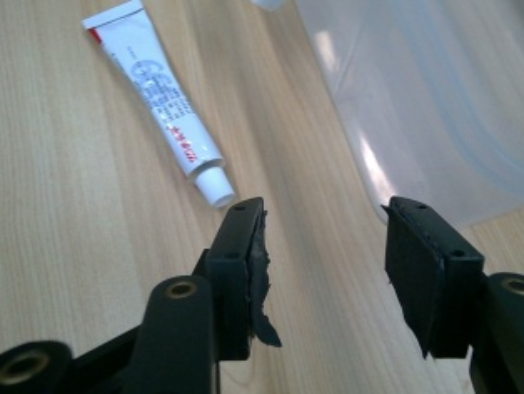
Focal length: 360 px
<question>Tell me how long the lid at [212, 182] is, end to end.</question>
<answer>19 mm.</answer>
<question>Give me the width of the lid at [212, 182], please.</question>
<answer>13 mm.</answer>
<question>How long would a straight line from the lid at [212, 182] to the white printed tube at [120, 29] be?</question>
<answer>109 mm.</answer>
